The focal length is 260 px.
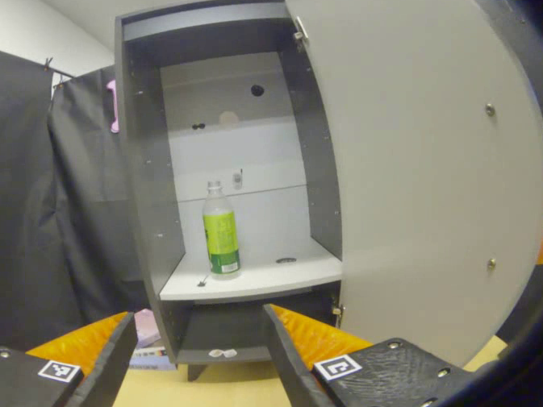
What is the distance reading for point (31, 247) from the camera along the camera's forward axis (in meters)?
0.72

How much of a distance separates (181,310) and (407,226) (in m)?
0.56

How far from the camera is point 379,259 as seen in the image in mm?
347

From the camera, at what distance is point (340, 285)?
500 millimetres

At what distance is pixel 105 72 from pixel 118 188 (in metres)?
0.75

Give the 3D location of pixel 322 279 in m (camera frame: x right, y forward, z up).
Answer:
(0.108, 0.488, -0.168)

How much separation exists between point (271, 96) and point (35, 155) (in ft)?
3.61

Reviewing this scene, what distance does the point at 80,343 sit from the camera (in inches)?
3.16

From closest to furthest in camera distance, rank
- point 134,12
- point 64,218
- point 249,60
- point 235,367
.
1. point 134,12
2. point 235,367
3. point 249,60
4. point 64,218

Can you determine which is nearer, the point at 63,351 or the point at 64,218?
the point at 63,351

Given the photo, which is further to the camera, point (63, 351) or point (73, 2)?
point (73, 2)

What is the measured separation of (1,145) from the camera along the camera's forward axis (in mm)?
592

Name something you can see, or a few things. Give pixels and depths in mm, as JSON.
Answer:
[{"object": "green label", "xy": [221, 230], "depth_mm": 505}, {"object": "cabinet", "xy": [148, 190], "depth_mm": 465}]

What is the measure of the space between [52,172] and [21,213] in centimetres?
30.6

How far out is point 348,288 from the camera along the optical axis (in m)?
0.45

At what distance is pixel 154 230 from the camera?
0.48 m

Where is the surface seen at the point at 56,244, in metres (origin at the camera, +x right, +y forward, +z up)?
(-0.944, 0.857, -0.252)

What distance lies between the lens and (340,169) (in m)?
0.45
